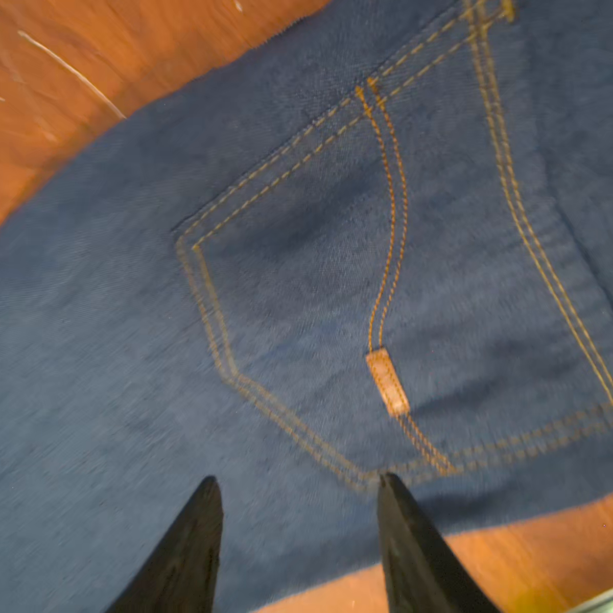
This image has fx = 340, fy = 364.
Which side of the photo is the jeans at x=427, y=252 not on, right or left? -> Left
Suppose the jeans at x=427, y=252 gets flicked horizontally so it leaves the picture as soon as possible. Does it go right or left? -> Right
